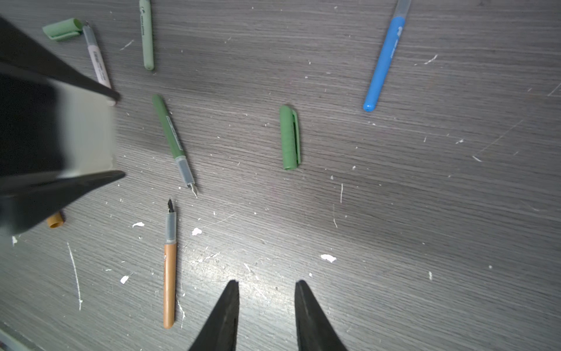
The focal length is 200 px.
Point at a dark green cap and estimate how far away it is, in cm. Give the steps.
Location: (290, 137)
Opposite edges: (288, 105), (292, 169)
Span in pixels = sqrt((292 - 288)^2 + (169 - 105)^2) = 64 px
Real span ≈ 5.9 cm
Distance from the camera = focal length * real span / span in pixels = 200 * 5.9 / 64 = 18.4 cm
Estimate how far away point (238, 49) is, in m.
0.218
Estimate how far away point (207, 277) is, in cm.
20.5
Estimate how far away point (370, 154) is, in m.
0.181
